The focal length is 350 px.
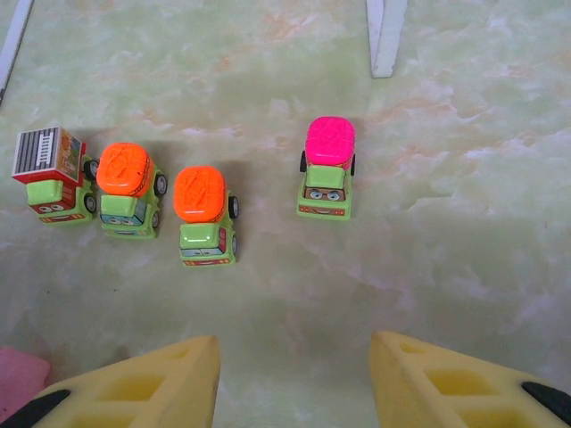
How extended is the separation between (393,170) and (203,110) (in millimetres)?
130

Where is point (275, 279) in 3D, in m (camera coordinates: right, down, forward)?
(-0.007, 0.036, 0.192)

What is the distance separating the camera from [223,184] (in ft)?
0.60

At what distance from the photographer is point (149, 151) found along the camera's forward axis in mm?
228

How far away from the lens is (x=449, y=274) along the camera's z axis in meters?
0.18

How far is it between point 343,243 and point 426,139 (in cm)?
8.3

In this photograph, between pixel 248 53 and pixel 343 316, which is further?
pixel 248 53

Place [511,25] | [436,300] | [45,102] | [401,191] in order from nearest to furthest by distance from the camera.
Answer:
[436,300] → [401,191] → [511,25] → [45,102]

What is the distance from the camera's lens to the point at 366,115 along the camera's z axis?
0.22m

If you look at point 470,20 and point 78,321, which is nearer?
point 78,321

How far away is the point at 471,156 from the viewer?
0.20m

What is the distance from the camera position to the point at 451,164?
203mm

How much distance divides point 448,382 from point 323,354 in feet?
0.37

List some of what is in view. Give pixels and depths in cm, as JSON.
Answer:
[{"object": "pink-topped car", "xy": [327, 164], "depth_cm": 17.9}, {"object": "white shelf leg", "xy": [385, 37], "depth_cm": 19.1}, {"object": "red-topped car", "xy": [53, 174], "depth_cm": 19.1}]

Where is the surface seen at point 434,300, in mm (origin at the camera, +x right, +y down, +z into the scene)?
(77, 45, 180)

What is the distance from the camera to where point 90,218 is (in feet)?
0.69

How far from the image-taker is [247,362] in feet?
0.59

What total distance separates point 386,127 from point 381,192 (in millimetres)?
43
